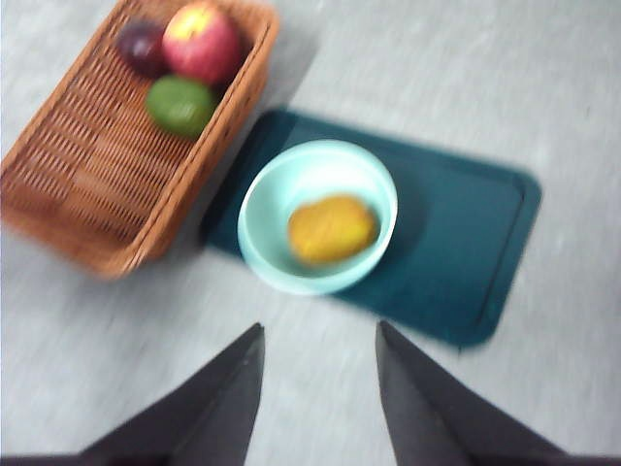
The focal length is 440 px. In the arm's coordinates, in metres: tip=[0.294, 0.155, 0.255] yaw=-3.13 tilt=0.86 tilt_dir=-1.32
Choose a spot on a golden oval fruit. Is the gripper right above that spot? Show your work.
Golden oval fruit: pixel (181, 106)
Going straight down, the gripper lands at: (399, 407)
Offset right in the picture ~ -0.170 m
Offset up in the picture ~ 0.249 m
Picture right, in the arm's axes = (cos(yaw), sin(yaw)) = (cos(-3.13), sin(-3.13)) = (-1.000, -0.012)
Picture up, in the arm's axes = (-sin(yaw), cos(yaw)) = (0.012, -1.000)
Move = offset right * picture right + offset up * picture up = -0.170 * (-1.000, -0.012) + 0.249 * (0.012, -1.000) = (0.173, -0.247) m
New position = tip + move = (0.294, 0.155) + (0.173, -0.247) = (0.467, -0.092) m
Length of the move = sqrt(0.173**2 + (-0.247)**2) = 0.302 m
Lined up (within 0.02 m)? 0.302 >= 0.02, so no
